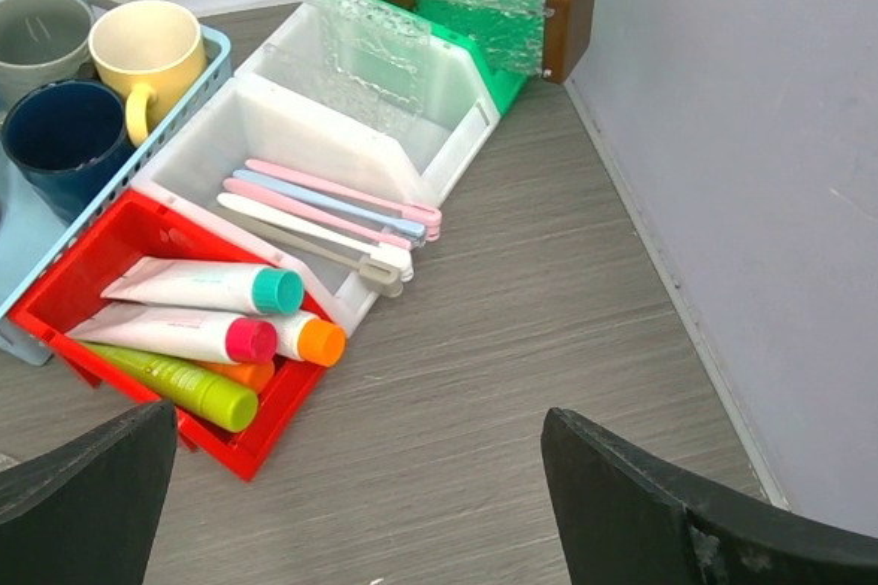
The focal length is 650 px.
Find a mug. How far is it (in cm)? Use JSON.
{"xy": [145, 36], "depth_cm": 48.1}
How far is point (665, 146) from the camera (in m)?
0.525
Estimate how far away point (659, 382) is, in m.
0.474
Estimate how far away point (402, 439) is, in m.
0.453
